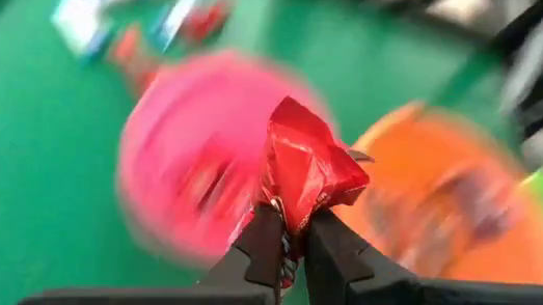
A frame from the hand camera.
Quick sanity check: the surface at (390, 54) more than 100 centimeters out from the camera? Answer: Nope.
Quick sanity check: the surface at (429, 53) more than 20 centimeters out from the camera? Answer: Yep.
Quick sanity check: the surface at (15, 26) more than 50 centimeters out from the camera? Answer: Nope.
Quick sanity check: the surface at (286, 50) more than 100 centimeters out from the camera? Answer: Nope.
Quick sanity check: the surface at (397, 126) more than 56 centimeters out from the camera? Answer: Nope.
Quick sanity check: the surface at (8, 71) more than 22 centimeters out from the camera? Answer: Yep.
Report the depth value at the surface at (376, 181). Use cm. Answer: Around 31.5 centimeters.
How far do you reckon the surface at (429, 53) is from the surface at (376, 181) in cm? Answer: Around 34.3 centimeters.
